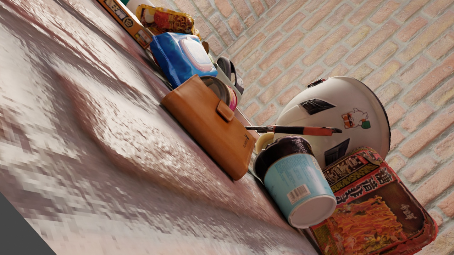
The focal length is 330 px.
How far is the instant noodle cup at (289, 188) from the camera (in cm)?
52.6
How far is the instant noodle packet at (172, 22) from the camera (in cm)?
63.2
